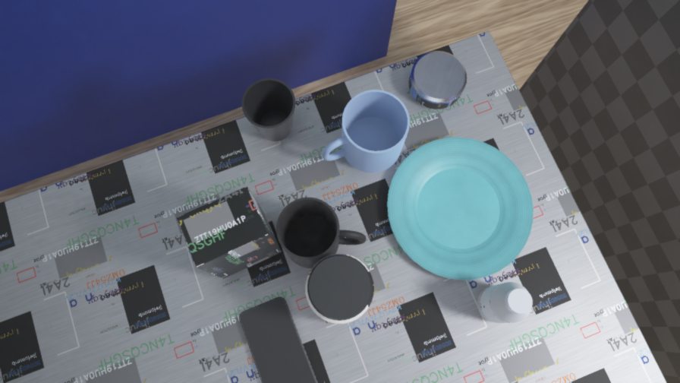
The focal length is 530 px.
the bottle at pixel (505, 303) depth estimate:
665 mm.
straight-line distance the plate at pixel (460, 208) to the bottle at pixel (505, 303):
167 mm.
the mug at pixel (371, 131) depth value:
812 mm.
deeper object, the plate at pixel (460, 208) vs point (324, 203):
The plate at pixel (460, 208).
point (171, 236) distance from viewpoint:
774 mm.
